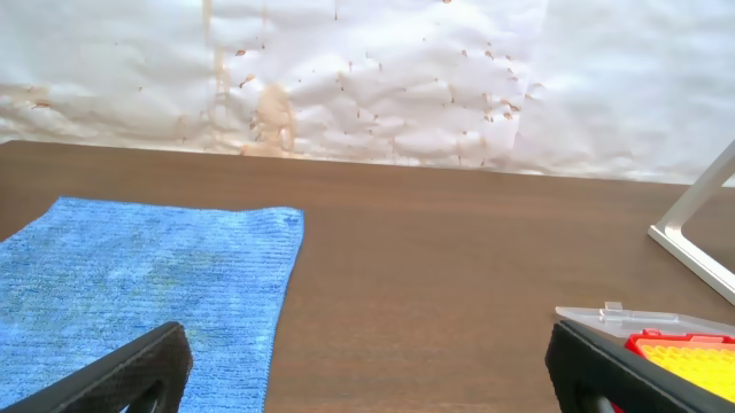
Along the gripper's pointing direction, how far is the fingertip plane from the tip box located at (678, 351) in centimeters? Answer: 12.2 centimeters
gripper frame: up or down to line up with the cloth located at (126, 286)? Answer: down
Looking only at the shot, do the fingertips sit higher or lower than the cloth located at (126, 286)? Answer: lower
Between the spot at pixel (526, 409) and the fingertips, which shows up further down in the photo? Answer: the spot at pixel (526, 409)
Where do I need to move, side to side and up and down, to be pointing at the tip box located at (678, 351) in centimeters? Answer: right 20.6 centimeters; down 12.3 centimeters
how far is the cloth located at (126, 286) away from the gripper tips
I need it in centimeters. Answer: 32.2 centimeters
